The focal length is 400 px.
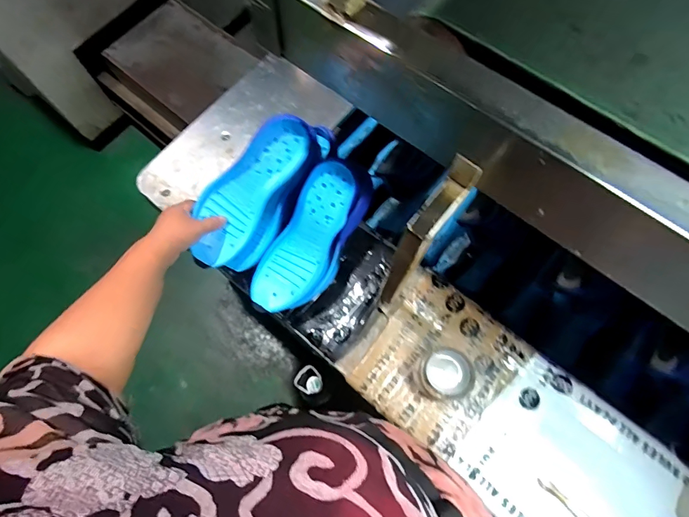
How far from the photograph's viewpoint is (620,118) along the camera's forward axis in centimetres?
33.9

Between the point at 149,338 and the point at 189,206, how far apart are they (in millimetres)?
943

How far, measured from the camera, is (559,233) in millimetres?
395

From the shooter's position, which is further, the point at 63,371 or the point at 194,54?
the point at 194,54

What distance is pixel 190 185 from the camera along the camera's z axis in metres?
0.798

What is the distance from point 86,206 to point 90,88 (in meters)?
0.476

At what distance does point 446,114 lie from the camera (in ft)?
1.219

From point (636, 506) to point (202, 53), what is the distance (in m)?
1.482

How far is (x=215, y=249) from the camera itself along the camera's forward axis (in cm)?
60.7

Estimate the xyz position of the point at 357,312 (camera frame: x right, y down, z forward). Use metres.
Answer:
(0.019, 0.095, 0.704)

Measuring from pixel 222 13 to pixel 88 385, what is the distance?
1727 millimetres

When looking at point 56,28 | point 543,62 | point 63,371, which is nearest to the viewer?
point 63,371

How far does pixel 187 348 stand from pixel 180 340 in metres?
0.037

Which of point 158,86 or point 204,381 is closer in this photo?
point 158,86

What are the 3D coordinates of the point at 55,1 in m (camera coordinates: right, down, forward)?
(-0.874, -0.777, 1.134)

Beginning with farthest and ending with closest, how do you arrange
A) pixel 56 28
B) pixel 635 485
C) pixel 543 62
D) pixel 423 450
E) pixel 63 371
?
pixel 56 28
pixel 635 485
pixel 423 450
pixel 543 62
pixel 63 371

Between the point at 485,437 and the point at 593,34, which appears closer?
the point at 593,34

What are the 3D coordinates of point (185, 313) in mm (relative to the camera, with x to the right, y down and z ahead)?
(-578, 199, 1398)

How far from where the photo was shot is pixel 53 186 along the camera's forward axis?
144.8 centimetres

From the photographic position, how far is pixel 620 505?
648 mm

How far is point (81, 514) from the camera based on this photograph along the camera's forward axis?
0.168 metres

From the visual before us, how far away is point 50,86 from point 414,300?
1402 millimetres

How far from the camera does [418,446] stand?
0.431 metres
